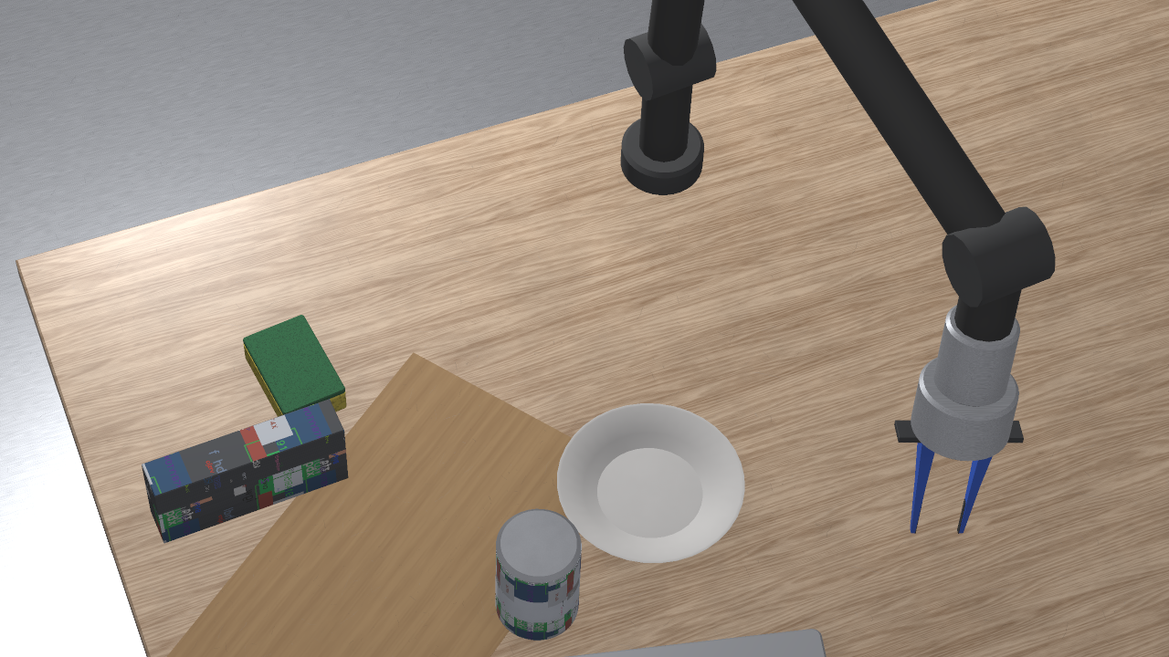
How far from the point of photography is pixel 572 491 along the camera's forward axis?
251.0 centimetres

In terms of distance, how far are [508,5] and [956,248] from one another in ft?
6.524

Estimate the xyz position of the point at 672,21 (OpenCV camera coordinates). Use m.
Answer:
(0.081, -0.282, 2.532)

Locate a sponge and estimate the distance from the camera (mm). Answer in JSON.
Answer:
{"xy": [293, 367], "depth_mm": 2561}

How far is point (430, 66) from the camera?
4.021 metres

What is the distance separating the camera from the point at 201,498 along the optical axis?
2453 millimetres

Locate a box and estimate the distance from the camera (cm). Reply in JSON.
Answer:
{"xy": [246, 471], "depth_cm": 244.8}

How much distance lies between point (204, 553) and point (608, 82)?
1674mm

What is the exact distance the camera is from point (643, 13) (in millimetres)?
4091

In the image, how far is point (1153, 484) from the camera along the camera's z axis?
2.551 metres

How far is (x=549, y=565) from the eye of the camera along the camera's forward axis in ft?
7.732

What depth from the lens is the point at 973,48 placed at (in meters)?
2.851

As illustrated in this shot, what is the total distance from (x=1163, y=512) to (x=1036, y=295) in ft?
0.861

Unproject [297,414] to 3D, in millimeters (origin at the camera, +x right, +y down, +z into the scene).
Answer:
(-258, 77, 2472)

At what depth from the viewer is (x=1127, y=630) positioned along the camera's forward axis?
246.1 cm

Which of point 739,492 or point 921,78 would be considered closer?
point 739,492

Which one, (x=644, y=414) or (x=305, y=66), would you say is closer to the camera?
(x=644, y=414)

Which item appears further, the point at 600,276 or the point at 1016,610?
the point at 600,276

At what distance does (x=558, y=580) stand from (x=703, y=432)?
26.1 cm
